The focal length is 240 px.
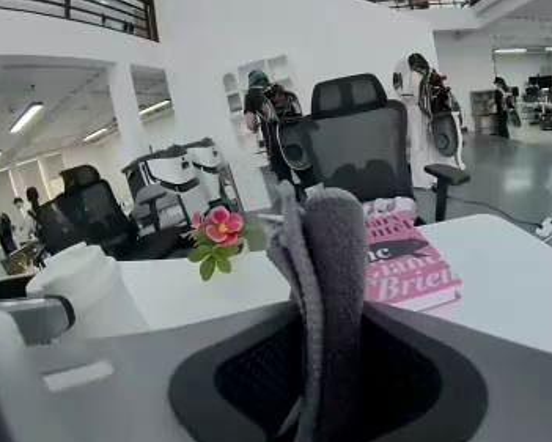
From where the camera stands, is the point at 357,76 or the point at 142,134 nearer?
the point at 357,76

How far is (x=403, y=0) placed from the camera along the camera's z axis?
3.041 metres

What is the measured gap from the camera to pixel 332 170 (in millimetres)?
1052

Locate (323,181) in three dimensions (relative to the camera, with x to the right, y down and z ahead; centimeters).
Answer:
(21.3, -18.0, 106.5)

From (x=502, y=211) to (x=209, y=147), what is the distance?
3.469m

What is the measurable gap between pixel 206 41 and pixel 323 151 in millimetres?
3112

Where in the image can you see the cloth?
(327, 316)

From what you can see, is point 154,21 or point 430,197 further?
point 154,21

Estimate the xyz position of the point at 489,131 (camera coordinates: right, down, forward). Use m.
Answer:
(5.046, -2.066, 3.941)

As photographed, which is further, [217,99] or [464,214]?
[217,99]

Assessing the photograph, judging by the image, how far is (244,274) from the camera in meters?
0.466

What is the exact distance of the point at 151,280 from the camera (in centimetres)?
55.3

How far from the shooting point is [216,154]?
336.2cm

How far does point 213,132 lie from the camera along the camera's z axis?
3368 mm

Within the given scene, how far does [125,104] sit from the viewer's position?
9.005 ft

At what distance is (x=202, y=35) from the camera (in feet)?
9.364

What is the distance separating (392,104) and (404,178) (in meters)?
0.349

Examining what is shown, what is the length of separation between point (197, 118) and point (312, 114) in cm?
290.1
